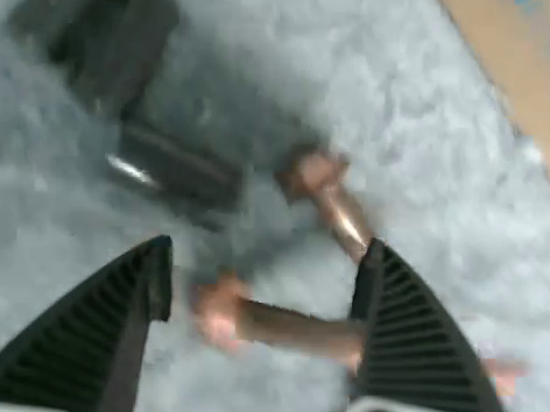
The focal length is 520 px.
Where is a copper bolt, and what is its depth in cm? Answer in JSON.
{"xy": [316, 173], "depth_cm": 14.1}
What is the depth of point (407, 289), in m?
0.106
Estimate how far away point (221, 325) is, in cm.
13.8
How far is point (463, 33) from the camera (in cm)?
16.4
